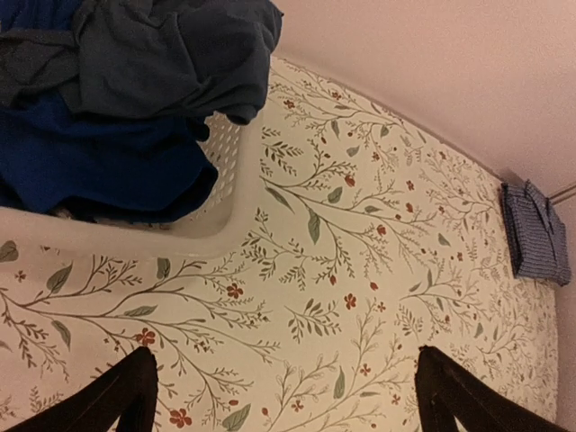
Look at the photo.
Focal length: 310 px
need to line the fingers up with the dark navy T-shirt at pixel (x=171, y=54), which way, left or right?
Options: left | right
left
Which way and how far, on each of its three axes, should the hand travel to reach the bright royal-blue garment at pixel (x=99, y=162)?
Options: 14.2 centimetres to the right / 3.4 centimetres up / 13.6 centimetres forward | 14.2 centimetres to the right / 3.4 centimetres down / 13.6 centimetres forward | 14.2 centimetres to the left / 3.4 centimetres down / 13.6 centimetres forward | 14.2 centimetres to the left / 3.4 centimetres up / 13.6 centimetres forward
14.2 centimetres to the left / 3.4 centimetres up / 13.6 centimetres forward
How far must you still advance to be level with the dark navy T-shirt at pixel (x=171, y=54)?
Options: 16.5 centimetres | 10.1 centimetres | 6.1 centimetres
16.5 centimetres
